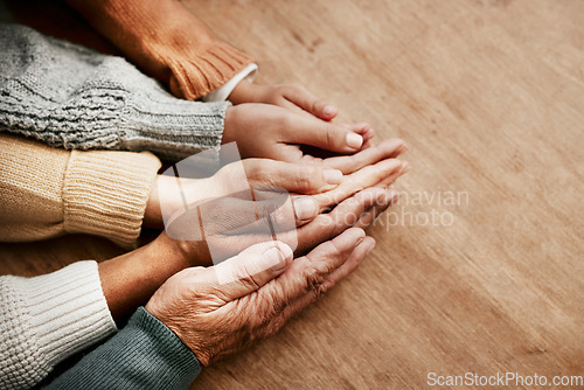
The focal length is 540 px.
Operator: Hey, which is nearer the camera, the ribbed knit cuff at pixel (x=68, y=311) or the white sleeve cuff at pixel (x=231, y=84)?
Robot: the ribbed knit cuff
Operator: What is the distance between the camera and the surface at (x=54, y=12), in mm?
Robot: 540 mm
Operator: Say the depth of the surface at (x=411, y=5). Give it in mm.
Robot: 533 mm
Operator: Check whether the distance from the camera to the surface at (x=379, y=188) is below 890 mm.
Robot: yes
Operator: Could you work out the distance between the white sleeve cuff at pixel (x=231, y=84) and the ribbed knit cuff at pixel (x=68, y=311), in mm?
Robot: 240 mm
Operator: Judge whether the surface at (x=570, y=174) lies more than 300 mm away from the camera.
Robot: yes
